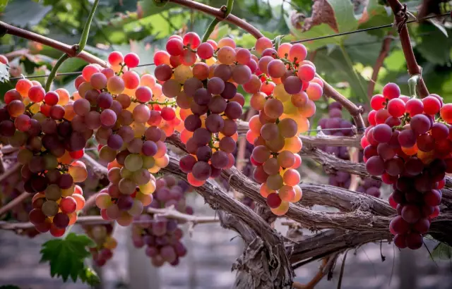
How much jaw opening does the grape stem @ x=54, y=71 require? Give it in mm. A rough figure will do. roughly 8mm
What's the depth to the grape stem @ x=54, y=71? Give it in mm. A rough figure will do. roughly 1099mm
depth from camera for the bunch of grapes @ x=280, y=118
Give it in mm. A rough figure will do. roughly 1043mm
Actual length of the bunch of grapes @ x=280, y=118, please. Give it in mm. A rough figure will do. roughly 239mm
